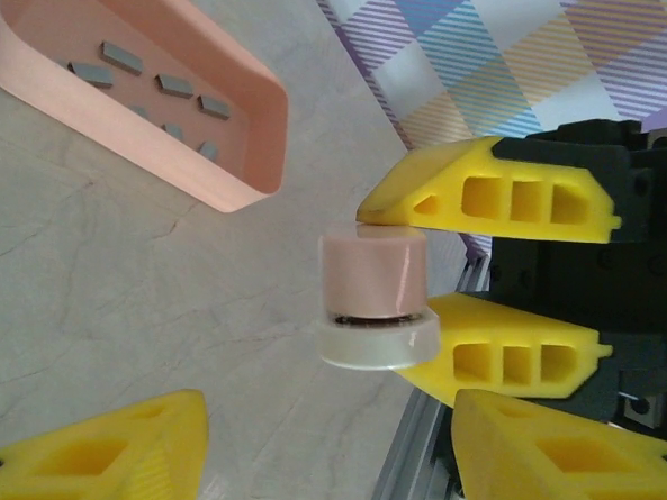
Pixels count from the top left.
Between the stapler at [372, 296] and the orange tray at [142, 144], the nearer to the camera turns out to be the stapler.
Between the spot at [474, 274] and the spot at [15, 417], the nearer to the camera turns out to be the spot at [15, 417].
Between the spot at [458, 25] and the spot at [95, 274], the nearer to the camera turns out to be the spot at [95, 274].
